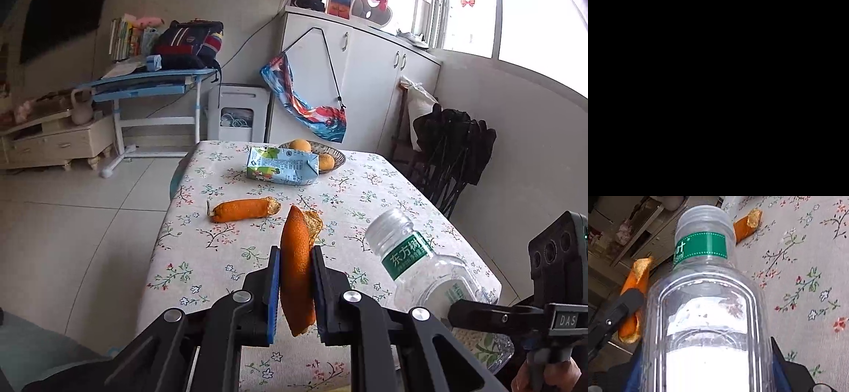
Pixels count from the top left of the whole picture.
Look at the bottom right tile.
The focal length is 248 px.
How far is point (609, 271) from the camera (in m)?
3.923
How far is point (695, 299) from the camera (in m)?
0.104
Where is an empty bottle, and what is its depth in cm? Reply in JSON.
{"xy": [706, 355], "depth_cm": 9.1}
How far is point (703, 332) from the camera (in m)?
0.096
